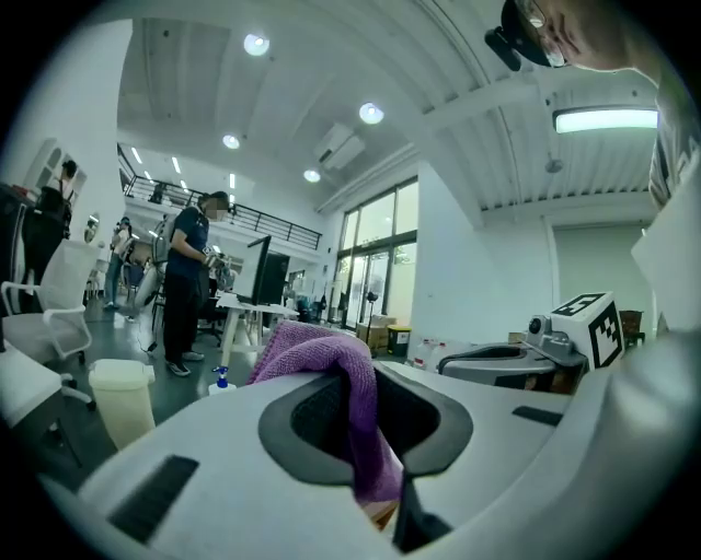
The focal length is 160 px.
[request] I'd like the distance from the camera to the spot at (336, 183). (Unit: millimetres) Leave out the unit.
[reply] 5443
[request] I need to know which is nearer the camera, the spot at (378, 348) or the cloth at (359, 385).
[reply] cloth at (359, 385)
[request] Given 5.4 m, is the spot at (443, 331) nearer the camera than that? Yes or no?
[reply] yes
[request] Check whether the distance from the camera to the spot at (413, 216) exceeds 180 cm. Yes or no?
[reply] yes
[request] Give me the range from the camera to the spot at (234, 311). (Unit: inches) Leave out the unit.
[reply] 39.5
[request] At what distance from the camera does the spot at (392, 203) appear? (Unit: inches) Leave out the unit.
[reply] 178.3
